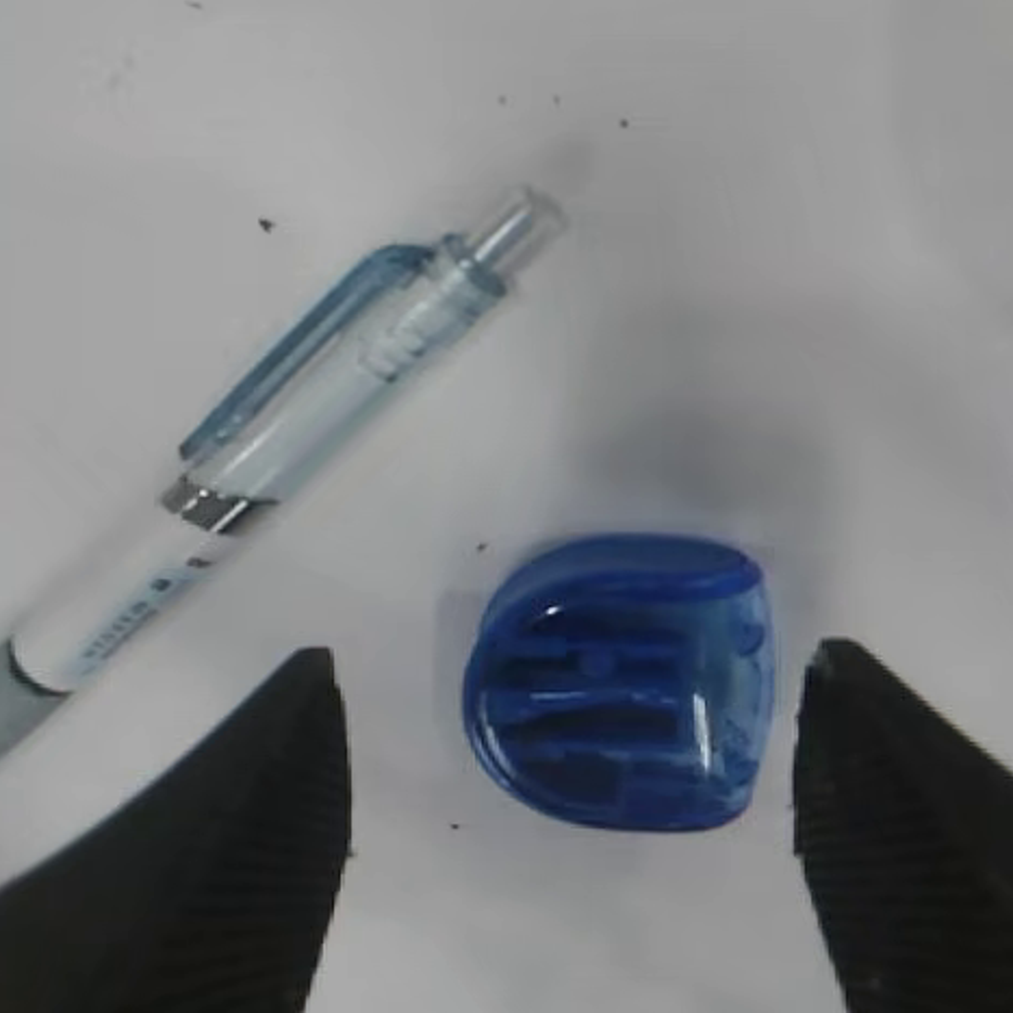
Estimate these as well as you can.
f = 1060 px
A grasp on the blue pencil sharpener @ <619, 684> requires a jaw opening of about 4.1 centimeters.
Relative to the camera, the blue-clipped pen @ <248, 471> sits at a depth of 14.2 centimeters.
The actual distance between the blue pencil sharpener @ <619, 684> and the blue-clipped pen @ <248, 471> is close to 5.7 centimeters.
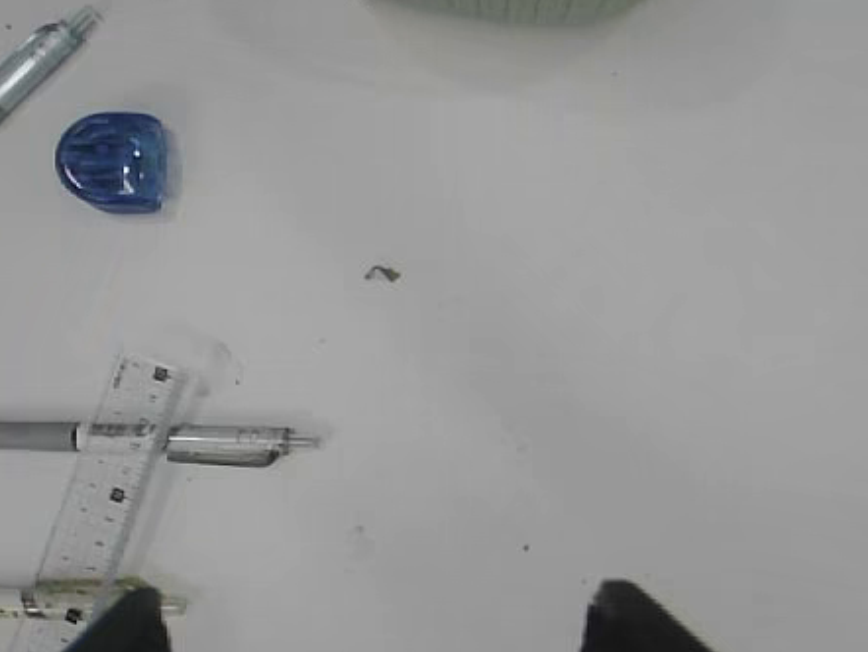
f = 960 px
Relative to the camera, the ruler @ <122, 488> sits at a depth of 37.7 centimeters.
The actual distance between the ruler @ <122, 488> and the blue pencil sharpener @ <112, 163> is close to 12.6 centimeters.
